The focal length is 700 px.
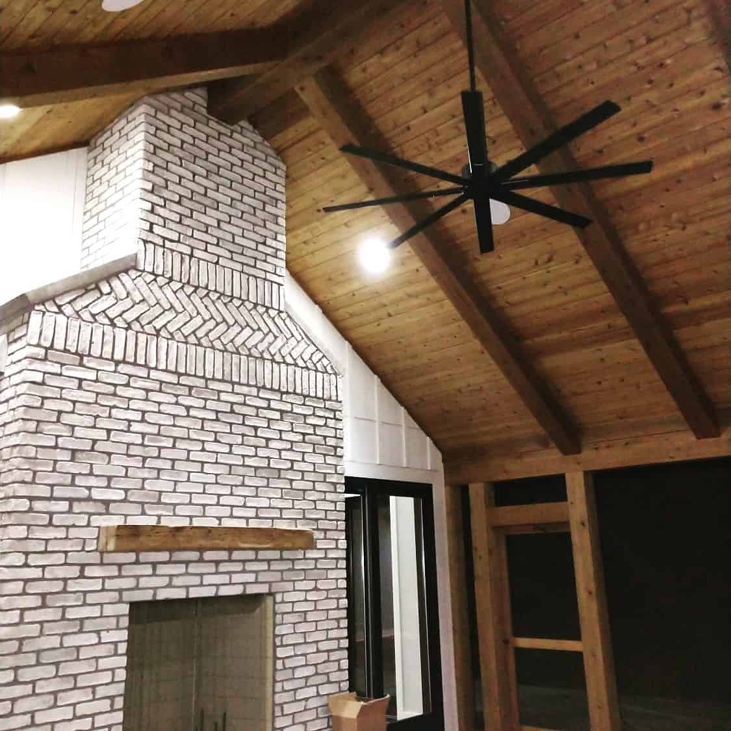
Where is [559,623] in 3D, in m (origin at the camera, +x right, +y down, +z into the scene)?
(1.86, 2.47, 6.73)

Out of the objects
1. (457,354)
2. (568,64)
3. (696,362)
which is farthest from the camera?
(457,354)

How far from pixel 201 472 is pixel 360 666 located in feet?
9.05

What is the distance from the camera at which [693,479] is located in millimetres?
6180

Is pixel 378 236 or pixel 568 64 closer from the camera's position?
pixel 568 64

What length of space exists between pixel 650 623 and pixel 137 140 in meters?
5.83

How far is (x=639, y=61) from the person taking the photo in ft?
14.1

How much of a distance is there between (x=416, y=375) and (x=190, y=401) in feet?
8.94

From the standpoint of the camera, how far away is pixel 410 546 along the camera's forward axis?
23.5ft

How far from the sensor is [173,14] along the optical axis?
402 cm

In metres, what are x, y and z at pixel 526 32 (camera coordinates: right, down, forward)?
(1.00, -2.07, 4.37)

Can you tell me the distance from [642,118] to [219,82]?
3.02 meters

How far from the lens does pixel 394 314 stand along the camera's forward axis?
21.1 feet

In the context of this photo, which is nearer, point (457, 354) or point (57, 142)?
point (57, 142)

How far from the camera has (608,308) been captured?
5.44 m

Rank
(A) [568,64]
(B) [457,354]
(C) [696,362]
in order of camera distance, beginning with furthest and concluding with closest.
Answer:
(B) [457,354] → (C) [696,362] → (A) [568,64]

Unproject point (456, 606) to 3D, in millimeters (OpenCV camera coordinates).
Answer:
(907, 2404, 7027)

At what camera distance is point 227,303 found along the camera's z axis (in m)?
5.14

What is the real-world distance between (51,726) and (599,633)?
427 cm

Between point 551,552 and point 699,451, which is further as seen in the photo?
point 551,552

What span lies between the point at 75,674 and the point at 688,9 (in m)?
5.01

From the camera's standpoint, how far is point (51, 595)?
3.81 meters

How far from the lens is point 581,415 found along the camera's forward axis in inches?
249
